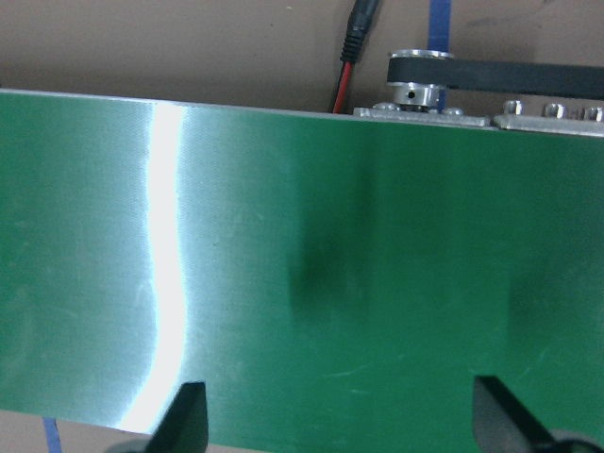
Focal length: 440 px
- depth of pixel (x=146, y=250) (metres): 0.19
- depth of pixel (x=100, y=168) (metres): 0.18
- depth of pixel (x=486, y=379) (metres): 0.14
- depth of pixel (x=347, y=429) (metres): 0.19
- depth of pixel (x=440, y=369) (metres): 0.18
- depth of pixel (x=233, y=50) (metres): 0.23
